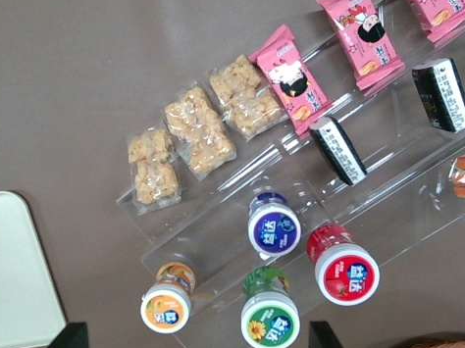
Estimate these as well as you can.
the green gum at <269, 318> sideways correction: right by 4.9 cm
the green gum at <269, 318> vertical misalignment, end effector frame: down by 8.4 cm
